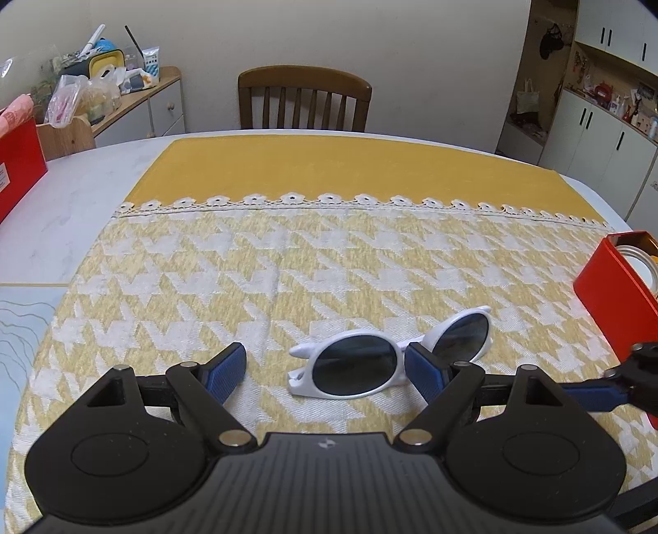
Prompt: depth of pixel (460, 387)
Answer in cm.
Response: 8.4 centimeters

Prompt: Please tell me the depth of pixel (364, 335) as seen from the camera. Answer in cm.
Response: 13.7 centimeters

Prompt: How much distance separates the camera from pixel (251, 255)? Answer in cm.
Response: 22.5 centimeters

Prompt: At what distance from the camera does pixel (157, 454) appear? Answer in cm.
Response: 4.9 centimeters

